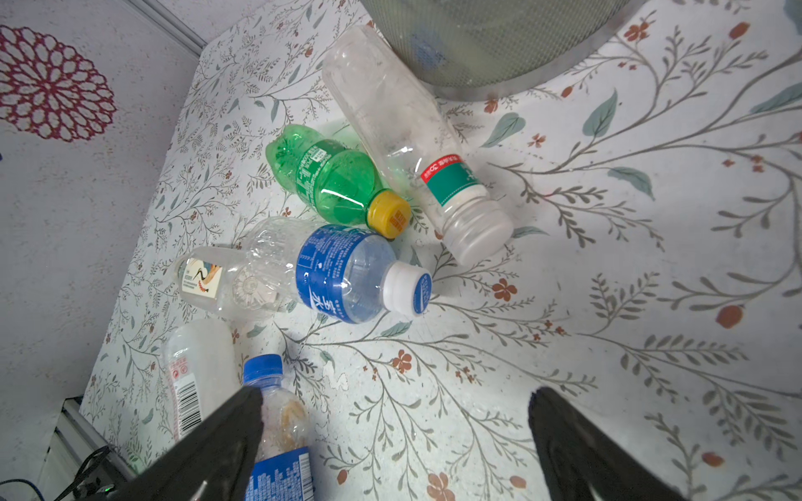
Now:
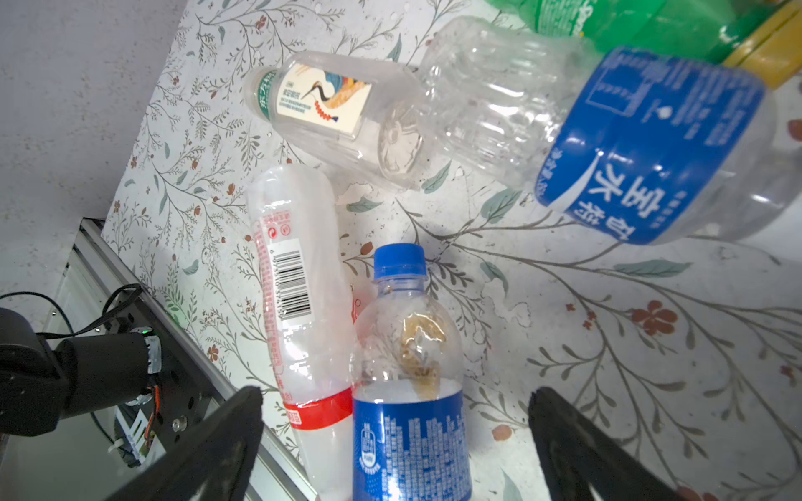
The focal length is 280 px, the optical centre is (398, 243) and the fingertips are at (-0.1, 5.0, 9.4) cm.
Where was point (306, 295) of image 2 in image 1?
[198, 412]
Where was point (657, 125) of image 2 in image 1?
[319, 271]
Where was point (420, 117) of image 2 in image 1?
[253, 276]
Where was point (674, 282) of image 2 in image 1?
[407, 335]
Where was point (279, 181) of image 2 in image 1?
[182, 336]
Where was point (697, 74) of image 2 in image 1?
[332, 244]
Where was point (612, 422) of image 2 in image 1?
[394, 442]
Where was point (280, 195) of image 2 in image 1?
[182, 345]
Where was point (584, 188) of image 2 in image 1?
[314, 304]
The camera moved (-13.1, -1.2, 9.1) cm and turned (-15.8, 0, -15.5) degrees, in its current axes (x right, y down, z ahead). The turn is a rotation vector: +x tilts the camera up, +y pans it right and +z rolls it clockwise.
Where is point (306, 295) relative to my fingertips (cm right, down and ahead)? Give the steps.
Match in image 1: (198, 412)
Lens distortion: small
Corrected for the turn = (198, 412) rotated by (15.8, 0, 15.5) degrees = (191, 269)
Disparity in x = 191 − 306 = -115 px
Pixels from centre = 191 − 398 = -207 px
Depth = (focal length × move right − pixels from centre × move ahead) ÷ disparity = (280 × (-13.1) − (-207) × 9.1) ÷ (-115) = (-3668 − (-1883.7)) ÷ (-115) = -1784.3 ÷ (-115) = 15.5 cm
Right of the camera ≈ -5.1 cm
Down from the camera ≈ 2.7 cm
Offset = (right, down, depth) − fingertips = (-5.1, 2.7, 15.5) − (-0.1, 5.0, 9.4) = (-5.0, -2.3, 6.1) cm
If I closed now, would that point be between the fingertips? no
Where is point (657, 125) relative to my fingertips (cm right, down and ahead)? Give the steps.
Match in image 1: (319, 271)
Lens distortion: small
Corrected for the turn = (319, 271) rotated by (15.8, 0, 15.5) degrees = (323, 171)
Disparity in x = 323 − 657 = -334 px
Pixels from centre = 323 − 398 = -75 px
Depth = (focal length × move right − pixels from centre × move ahead) ÷ disparity = (280 × (-13.1) − (-75) × 9.1) ÷ (-334) = (-3668 − (-682.5)) ÷ (-334) = -2985.5 ÷ (-334) = 8.9 cm
Right of the camera ≈ 8.3 cm
Down from the camera ≈ -3.6 cm
Offset = (right, down, depth) − fingertips = (8.3, -3.6, 8.9) − (-0.1, 5.0, 9.4) = (8.4, -8.6, -0.5) cm
If I closed now, would that point be between the fingertips? no
